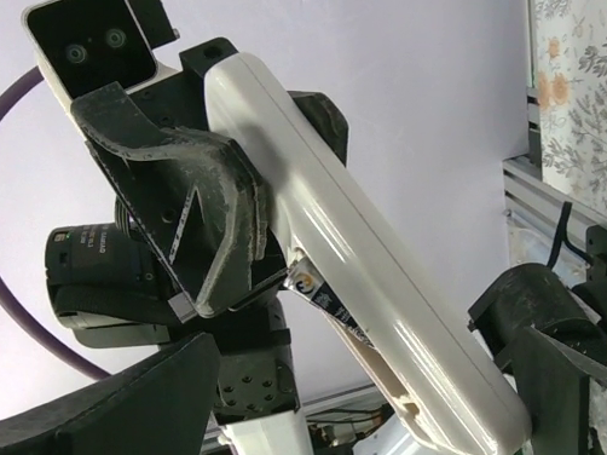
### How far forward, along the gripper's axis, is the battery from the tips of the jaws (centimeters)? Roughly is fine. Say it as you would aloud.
One centimetre.

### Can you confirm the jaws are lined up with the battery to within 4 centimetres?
Yes.

